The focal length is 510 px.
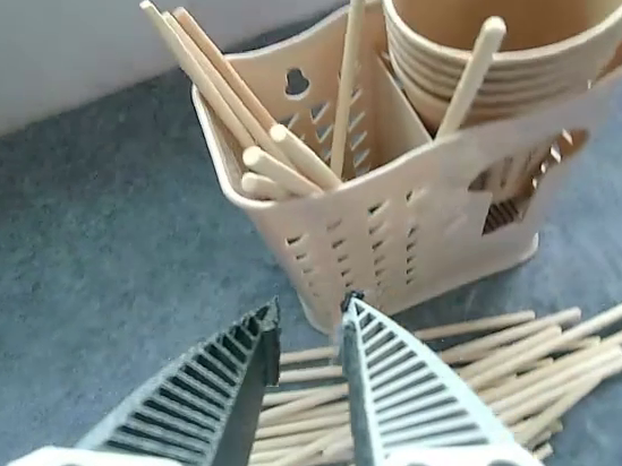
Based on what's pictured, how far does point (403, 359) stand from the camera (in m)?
0.104

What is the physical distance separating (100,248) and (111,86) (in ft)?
0.505

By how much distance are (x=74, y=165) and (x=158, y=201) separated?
0.088 m

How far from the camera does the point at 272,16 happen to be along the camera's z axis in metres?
0.422

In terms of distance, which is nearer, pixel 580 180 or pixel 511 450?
pixel 511 450

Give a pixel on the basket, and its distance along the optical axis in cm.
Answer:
(409, 233), 21.7 cm

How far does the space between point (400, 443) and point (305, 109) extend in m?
0.173

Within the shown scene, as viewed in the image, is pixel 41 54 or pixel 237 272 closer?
pixel 237 272

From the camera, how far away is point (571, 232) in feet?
0.994

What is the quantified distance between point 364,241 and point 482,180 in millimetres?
54

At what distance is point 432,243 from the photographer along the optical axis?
23.5 cm

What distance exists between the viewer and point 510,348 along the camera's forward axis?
0.273 metres

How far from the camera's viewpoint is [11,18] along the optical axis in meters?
0.357

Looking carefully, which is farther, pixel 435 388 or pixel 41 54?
pixel 41 54

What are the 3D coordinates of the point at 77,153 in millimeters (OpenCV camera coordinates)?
(-187, -64, 407)

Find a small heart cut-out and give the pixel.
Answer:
(295,83)

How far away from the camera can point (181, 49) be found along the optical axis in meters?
0.171

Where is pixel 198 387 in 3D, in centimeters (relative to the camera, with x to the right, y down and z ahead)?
(-2.1, 2.9, 9.6)

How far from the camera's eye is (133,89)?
0.430m
